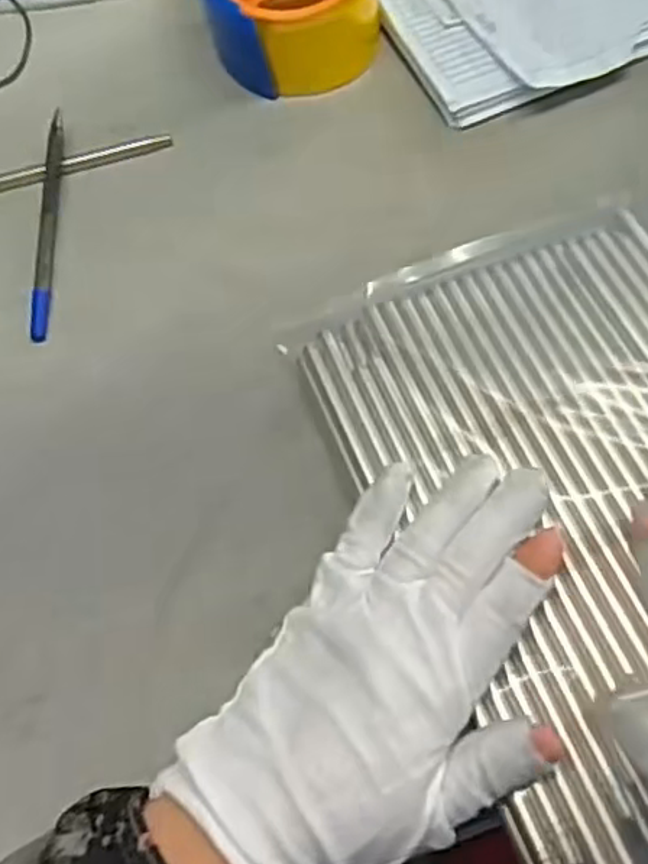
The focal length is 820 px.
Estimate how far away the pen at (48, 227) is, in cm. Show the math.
Edge pixels: (58, 110), (38, 344)
Actual span parallel to the image plane ~ 12.1 cm
Span in pixels = sqrt((58 - 38)**2 + (344 - 110)**2) = 235 px
Distance = focal length * actual span / span in pixels = 820 * 12.1 / 235 = 42.2 cm
